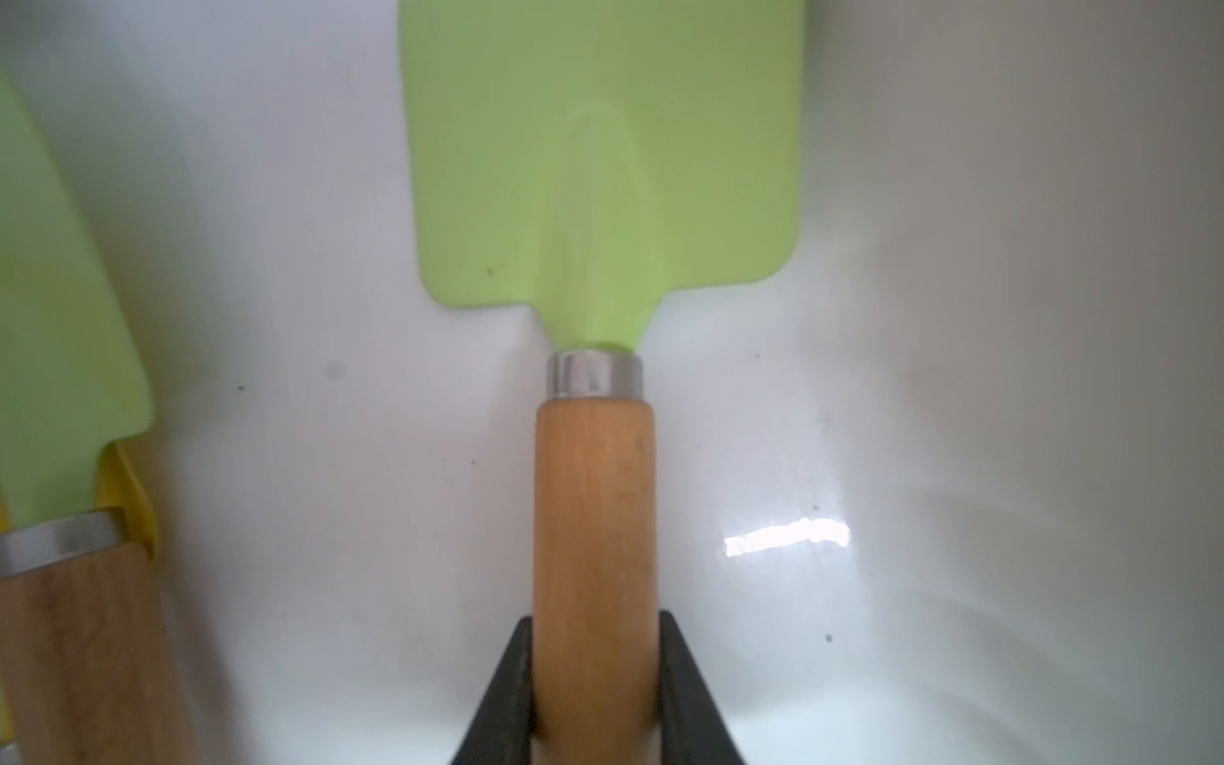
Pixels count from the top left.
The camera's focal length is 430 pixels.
Operator: Tell me the distance from the viewpoint to the shovel.
(A) 17 mm (B) 36 mm (C) 78 mm
Robot: C
Operator: distance from camera to the bright metal collar?
(A) 77 mm (B) 126 mm
Robot: A
